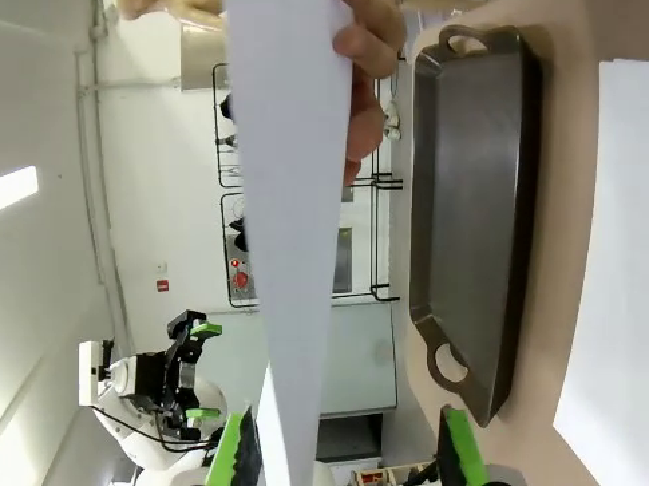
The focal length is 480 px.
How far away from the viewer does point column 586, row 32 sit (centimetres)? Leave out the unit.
29
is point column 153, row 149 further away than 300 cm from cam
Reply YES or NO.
YES
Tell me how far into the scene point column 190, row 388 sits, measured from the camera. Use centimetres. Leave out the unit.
54
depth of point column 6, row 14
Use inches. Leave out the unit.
96
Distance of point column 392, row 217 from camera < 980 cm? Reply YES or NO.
YES
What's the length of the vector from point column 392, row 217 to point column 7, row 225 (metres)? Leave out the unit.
3.16
